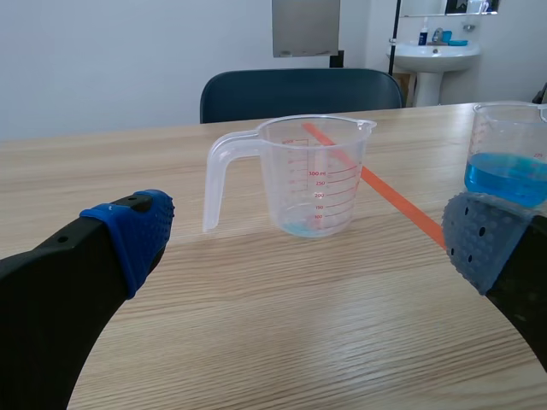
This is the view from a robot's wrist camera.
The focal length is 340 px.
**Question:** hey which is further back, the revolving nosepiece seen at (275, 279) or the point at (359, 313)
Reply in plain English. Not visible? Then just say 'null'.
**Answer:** null

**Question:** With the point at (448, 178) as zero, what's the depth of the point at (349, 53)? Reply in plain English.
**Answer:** Along the optical axis, the point at (349, 53) is offset behind the point at (448, 178) by 119.2 centimetres.

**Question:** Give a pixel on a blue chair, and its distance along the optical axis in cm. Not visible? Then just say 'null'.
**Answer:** (299, 90), 72.5 centimetres

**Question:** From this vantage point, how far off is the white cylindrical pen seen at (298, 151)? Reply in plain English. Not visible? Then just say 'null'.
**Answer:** null

